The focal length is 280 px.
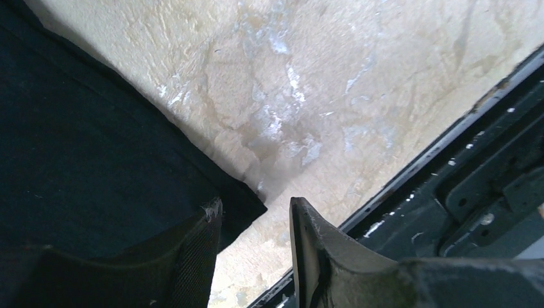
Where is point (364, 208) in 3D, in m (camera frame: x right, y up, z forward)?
(0.060, -0.035, 0.187)

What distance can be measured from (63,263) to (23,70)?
0.401ft

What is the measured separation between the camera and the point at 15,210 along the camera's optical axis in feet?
0.46

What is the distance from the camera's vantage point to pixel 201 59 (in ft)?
0.43

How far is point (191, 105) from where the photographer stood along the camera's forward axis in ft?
0.45

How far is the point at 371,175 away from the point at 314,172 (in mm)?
40

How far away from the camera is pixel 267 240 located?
0.18 metres

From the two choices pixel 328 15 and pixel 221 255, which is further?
pixel 221 255

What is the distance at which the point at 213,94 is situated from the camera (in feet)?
0.45

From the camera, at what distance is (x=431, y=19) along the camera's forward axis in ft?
0.47

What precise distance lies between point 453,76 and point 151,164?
17.8cm

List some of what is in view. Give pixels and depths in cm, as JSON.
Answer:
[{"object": "cloth", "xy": [96, 160], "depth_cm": 13.8}, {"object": "bare table", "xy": [333, 96], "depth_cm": 15.1}]

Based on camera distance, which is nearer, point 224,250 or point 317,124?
point 317,124

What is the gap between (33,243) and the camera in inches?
5.85

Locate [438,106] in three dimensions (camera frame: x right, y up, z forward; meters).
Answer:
(0.099, 0.030, 0.166)

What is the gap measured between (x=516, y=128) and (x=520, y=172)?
0.099ft

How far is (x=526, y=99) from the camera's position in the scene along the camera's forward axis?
0.17 meters

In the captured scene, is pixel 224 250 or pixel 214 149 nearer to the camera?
pixel 214 149
